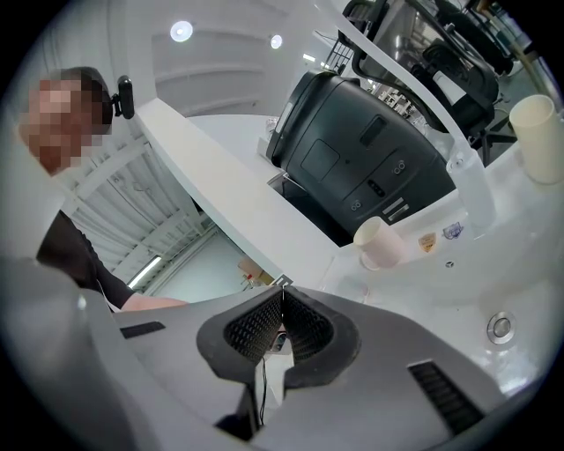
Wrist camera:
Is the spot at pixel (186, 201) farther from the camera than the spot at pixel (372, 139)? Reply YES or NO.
YES.
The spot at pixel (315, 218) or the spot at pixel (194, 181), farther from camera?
The spot at pixel (315, 218).
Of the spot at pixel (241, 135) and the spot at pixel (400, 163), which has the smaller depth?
The spot at pixel (400, 163).
